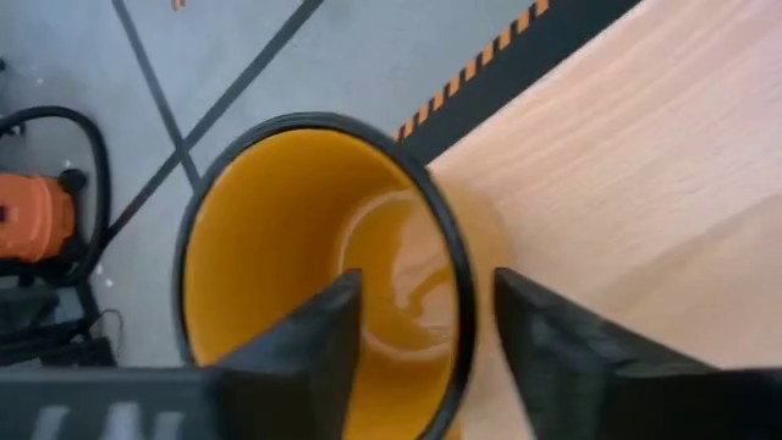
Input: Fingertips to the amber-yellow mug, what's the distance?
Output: 86 millimeters
